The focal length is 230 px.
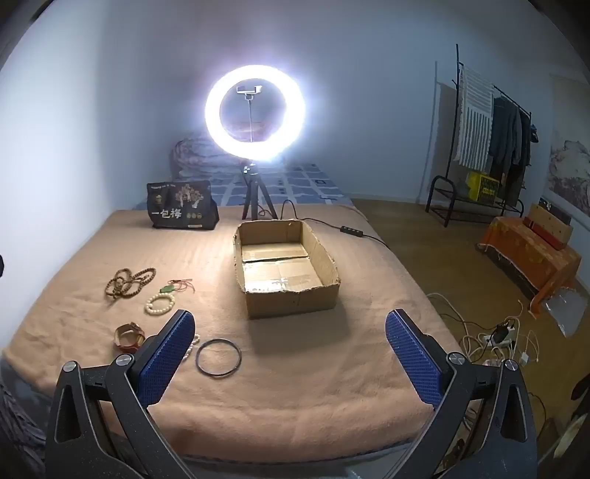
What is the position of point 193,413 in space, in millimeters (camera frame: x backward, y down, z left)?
(-212, 217, 125)

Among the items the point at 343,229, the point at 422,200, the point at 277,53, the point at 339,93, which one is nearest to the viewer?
the point at 343,229

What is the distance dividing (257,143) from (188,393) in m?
0.569

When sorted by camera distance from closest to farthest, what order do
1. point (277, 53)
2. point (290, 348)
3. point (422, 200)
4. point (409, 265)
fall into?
point (290, 348), point (409, 265), point (277, 53), point (422, 200)

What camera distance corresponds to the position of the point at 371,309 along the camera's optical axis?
1.289ft

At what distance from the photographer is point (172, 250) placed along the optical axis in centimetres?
53.7

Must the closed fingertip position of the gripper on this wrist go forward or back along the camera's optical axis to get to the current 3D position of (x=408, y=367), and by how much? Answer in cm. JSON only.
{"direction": "back", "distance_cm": 5.2}

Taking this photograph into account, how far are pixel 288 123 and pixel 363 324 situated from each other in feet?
1.601

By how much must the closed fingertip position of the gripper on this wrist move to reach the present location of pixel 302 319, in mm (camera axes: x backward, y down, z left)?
(-243, 91, -20)

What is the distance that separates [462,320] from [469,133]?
160.2 cm

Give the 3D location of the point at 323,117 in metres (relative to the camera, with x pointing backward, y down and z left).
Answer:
(-1.618, -1.035, -0.266)

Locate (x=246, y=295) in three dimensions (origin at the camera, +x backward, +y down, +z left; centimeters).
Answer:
(-33.1, 7.6, 6.5)

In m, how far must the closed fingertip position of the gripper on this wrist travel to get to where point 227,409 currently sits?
0.215

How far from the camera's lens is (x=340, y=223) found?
2.367 ft

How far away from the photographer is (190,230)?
0.640 metres

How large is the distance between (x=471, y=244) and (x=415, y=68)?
5.346 ft

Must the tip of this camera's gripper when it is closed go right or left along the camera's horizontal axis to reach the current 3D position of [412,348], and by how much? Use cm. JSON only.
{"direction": "right", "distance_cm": 4.9}

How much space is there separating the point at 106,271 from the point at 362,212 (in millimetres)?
1712

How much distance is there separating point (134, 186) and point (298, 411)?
1.084 metres

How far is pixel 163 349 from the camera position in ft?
0.240

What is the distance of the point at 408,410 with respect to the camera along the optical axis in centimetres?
21.8

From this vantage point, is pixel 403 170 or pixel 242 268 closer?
pixel 242 268

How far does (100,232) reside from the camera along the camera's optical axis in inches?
23.40

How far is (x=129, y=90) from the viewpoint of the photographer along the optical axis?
2.077 feet

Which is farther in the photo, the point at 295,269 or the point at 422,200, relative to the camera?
the point at 422,200

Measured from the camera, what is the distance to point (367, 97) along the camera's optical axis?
1.531m

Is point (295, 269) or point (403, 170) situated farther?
point (403, 170)
